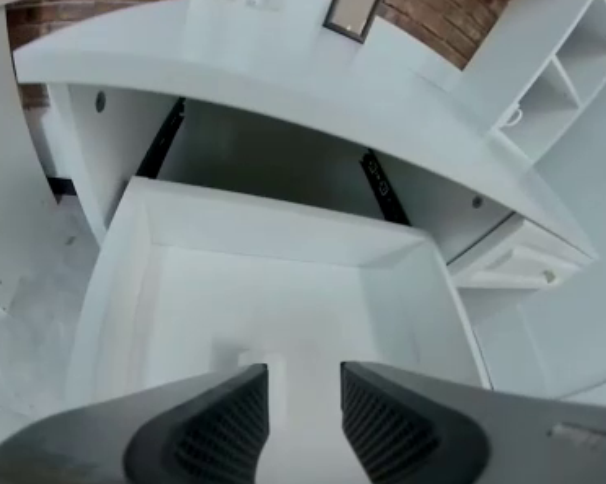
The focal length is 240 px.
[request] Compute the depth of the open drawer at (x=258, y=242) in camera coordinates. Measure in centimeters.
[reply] About 24.6 cm from the camera.
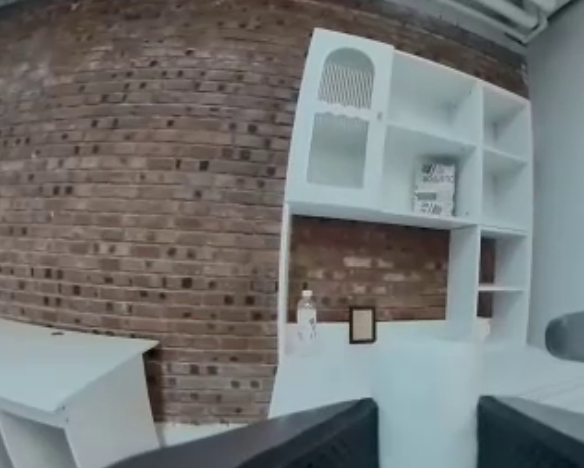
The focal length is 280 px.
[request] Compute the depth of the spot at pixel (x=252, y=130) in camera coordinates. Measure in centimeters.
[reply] About 122.8 cm from the camera.
